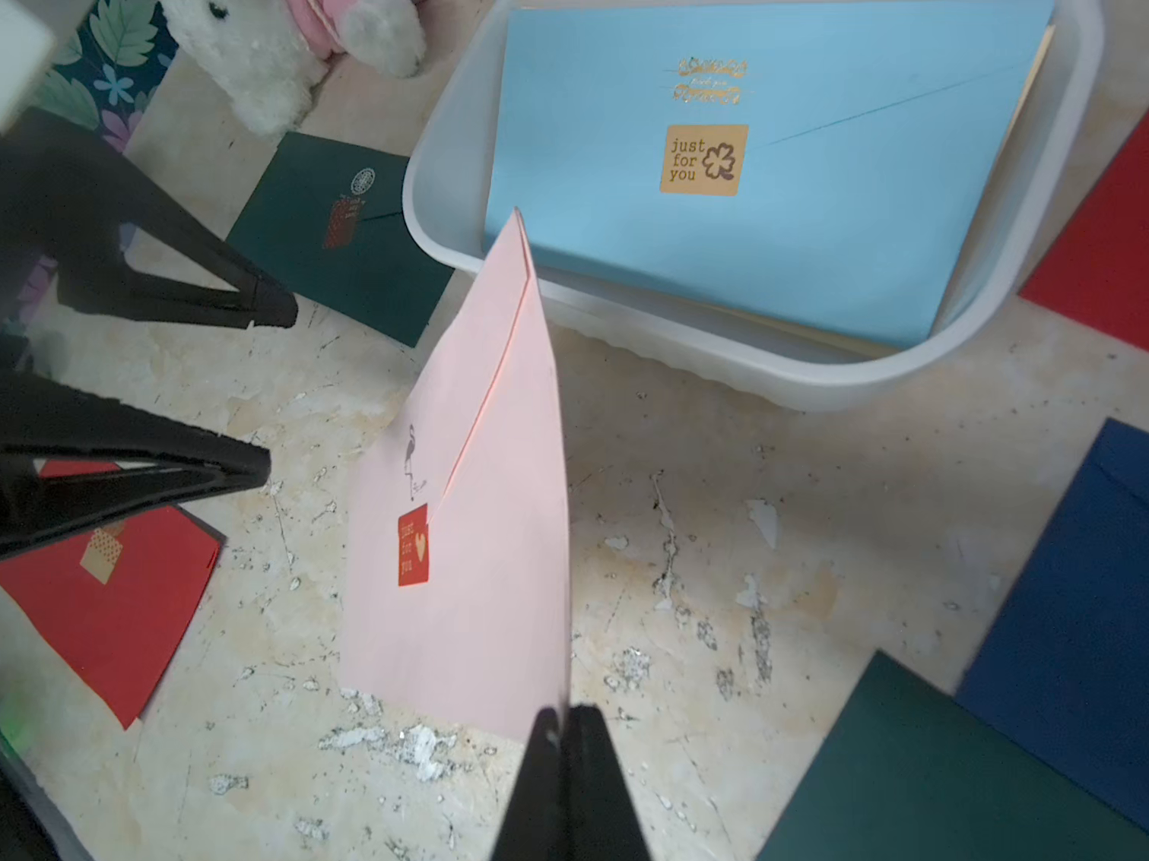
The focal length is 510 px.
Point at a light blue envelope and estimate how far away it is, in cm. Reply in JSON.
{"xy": [878, 90], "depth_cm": 19.3}
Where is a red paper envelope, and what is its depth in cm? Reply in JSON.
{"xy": [108, 590], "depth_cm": 34.6}
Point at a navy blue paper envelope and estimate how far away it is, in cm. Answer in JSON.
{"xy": [1117, 666], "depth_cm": 16.3}
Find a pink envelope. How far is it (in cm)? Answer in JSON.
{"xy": [427, 577], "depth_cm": 15.7}
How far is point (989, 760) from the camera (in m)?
0.17
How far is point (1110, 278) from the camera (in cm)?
19.1
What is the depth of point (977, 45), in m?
0.18
